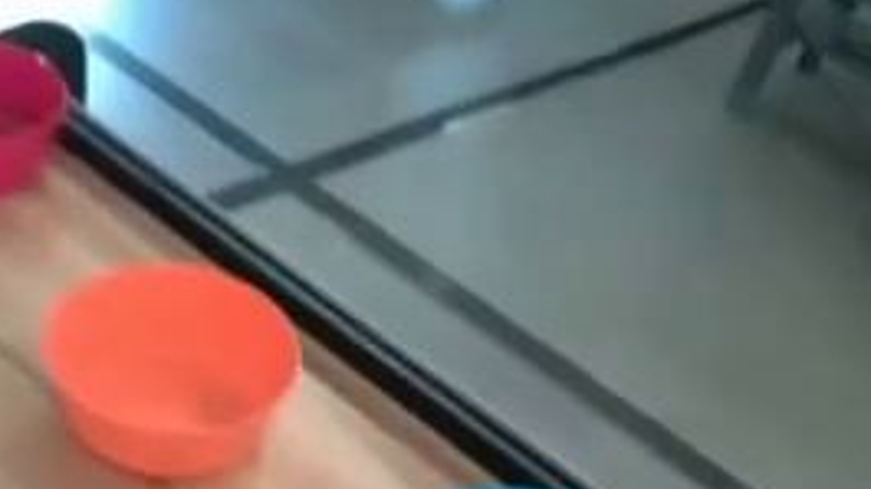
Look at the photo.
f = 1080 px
- width of the orange bowl at (172, 346) more than 6 cm?
(A) No
(B) Yes
- B
- Should the orange bowl at (172, 346) be slid right or left to be centred horizontally, assuming the camera doesn't move?
(A) right
(B) left
- A
